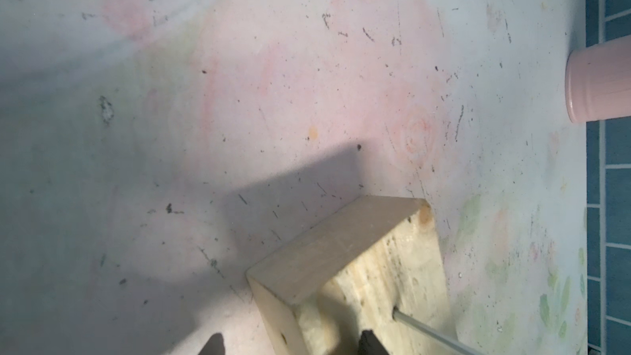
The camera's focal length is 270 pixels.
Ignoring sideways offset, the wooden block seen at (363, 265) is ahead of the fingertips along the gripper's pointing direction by 1.0 cm.
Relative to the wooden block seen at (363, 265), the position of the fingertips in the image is lower.
